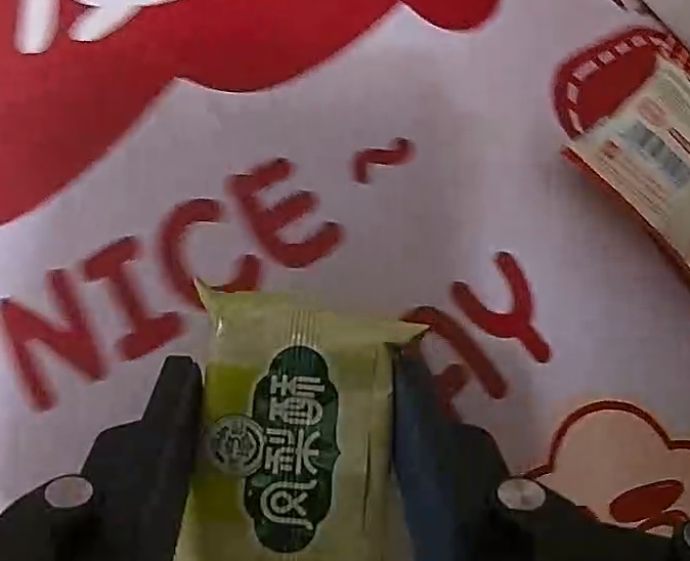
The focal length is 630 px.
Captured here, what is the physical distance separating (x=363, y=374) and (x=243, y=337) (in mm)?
23

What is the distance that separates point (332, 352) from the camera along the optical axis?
0.116m

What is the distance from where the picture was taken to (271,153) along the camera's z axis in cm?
17.3

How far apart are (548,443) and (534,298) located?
40 mm

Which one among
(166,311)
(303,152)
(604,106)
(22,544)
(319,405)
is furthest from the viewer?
(604,106)

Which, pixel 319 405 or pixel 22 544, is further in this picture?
pixel 319 405

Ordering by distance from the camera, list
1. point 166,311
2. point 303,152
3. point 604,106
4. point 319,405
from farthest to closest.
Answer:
1. point 604,106
2. point 303,152
3. point 166,311
4. point 319,405

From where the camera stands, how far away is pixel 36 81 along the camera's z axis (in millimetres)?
170

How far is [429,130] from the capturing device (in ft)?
0.604

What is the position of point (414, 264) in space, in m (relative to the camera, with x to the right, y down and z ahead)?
(0.018, -0.004, 0.168)

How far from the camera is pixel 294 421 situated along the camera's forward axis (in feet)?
0.358

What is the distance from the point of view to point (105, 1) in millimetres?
185

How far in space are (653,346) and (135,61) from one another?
0.585 ft

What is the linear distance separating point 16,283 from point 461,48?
15.6 cm

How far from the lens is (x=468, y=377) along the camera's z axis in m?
0.159

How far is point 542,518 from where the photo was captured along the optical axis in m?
0.075

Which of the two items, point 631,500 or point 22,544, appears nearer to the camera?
point 22,544

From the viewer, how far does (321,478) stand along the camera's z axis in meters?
0.106

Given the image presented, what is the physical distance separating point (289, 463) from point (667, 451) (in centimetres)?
11.6

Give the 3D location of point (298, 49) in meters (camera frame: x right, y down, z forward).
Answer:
(-0.014, -0.072, 0.188)

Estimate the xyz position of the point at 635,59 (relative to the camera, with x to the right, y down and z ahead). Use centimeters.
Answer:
(11.2, -8.0, 21.1)

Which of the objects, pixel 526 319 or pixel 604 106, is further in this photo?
pixel 604 106

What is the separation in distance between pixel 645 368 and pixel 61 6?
0.217 metres
